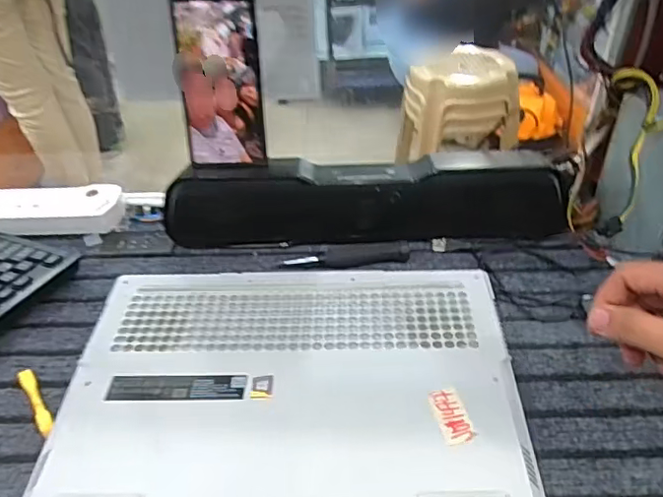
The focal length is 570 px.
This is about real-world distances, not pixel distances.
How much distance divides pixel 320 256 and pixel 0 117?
182.5cm

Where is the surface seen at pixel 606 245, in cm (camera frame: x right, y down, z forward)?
(29.9, -0.3, 61.0)

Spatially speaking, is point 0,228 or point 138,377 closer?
point 138,377

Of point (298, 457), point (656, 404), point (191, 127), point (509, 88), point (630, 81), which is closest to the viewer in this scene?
point (298, 457)

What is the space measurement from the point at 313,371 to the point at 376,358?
5.3 cm

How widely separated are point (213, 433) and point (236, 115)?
0.323 metres

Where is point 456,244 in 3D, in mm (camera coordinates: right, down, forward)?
(136, -4, 610)

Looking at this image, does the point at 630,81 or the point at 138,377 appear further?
the point at 630,81

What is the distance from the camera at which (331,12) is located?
2422 mm

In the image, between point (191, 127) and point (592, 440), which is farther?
point (191, 127)

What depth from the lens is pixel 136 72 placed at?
0.634 meters

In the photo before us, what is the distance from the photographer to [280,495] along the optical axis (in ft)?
1.255

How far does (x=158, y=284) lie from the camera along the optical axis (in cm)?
54.7

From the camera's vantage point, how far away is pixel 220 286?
54.0 cm

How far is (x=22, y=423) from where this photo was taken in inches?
18.16

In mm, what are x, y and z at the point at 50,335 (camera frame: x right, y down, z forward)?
(-265, 82, 537)

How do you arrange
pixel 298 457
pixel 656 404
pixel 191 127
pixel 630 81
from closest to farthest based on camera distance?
pixel 298 457 < pixel 656 404 < pixel 630 81 < pixel 191 127

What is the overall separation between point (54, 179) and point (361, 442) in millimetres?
1945

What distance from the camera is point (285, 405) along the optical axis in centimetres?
43.2

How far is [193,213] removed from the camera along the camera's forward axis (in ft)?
1.996

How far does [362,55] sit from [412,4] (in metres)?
0.301

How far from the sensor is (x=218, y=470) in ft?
1.301

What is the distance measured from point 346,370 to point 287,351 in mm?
54
